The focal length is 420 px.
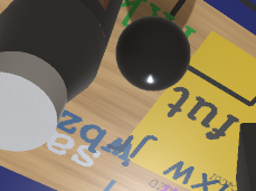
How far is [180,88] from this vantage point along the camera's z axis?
0.897 feet

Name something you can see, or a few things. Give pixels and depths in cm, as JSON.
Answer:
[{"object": "ball", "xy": [152, 53], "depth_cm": 21.6}, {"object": "bottle", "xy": [44, 49], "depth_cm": 14.2}]

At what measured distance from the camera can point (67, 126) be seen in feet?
0.99

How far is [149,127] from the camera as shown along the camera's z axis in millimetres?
294

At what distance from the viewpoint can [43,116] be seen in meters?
0.13

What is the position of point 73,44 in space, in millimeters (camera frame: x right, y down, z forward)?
(-19, -18, 151)

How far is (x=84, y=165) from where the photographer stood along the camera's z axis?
1.052 ft

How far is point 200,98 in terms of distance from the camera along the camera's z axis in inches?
10.86

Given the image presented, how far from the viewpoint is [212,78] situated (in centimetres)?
26.6

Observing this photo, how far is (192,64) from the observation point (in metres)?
0.26
